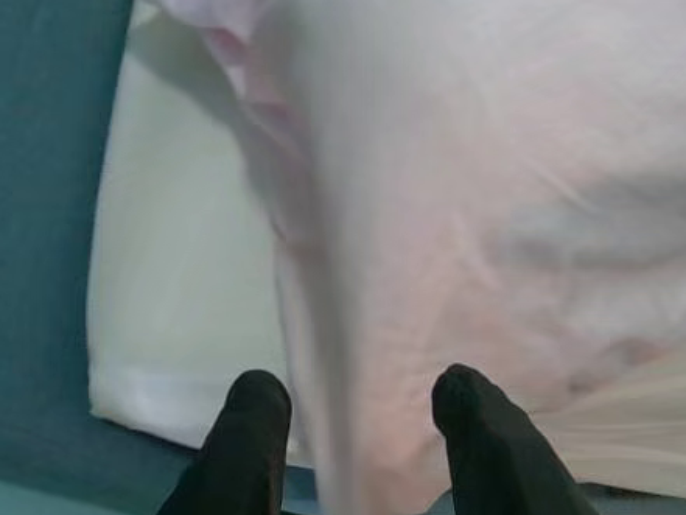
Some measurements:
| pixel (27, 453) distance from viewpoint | 33 centimetres. |
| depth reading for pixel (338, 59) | 20 centimetres. |
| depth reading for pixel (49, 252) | 36 centimetres. |
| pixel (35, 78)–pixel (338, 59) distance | 25 centimetres. |
